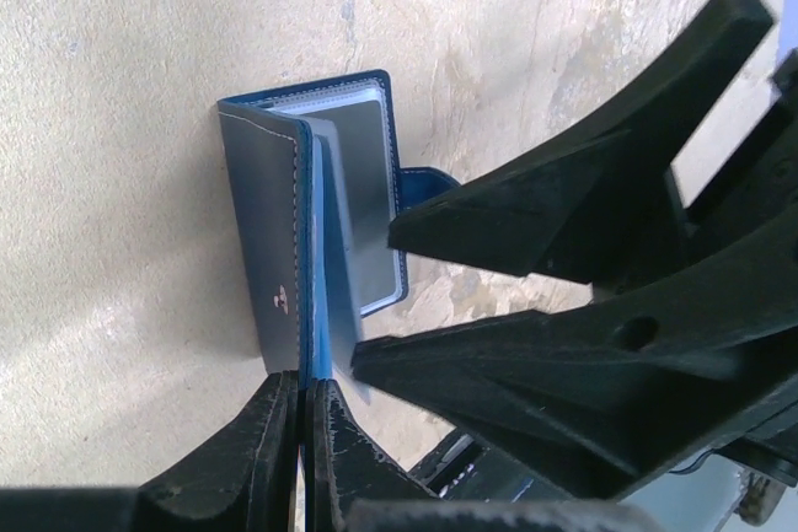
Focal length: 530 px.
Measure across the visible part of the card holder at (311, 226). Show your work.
Physical size ≈ 10.0 cm
Edge pixels: (323, 79), (367, 314)
Size in the image = √((367 - 323)² + (314 - 79)²) = 239 px
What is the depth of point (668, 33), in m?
0.341
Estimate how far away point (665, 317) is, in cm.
10.7
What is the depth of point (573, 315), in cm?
12.3
